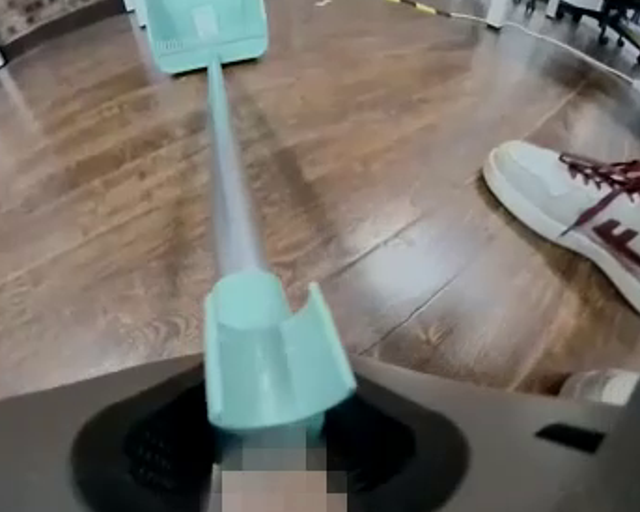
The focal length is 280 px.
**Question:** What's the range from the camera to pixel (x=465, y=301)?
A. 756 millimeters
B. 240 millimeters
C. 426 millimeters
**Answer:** B

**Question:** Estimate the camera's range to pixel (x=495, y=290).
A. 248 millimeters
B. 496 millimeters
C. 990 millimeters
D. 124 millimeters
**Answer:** A

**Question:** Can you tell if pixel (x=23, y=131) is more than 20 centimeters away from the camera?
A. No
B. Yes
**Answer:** B

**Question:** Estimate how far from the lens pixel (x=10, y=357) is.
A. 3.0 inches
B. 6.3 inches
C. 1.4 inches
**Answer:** B

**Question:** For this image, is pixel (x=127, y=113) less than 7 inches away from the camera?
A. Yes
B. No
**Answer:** B

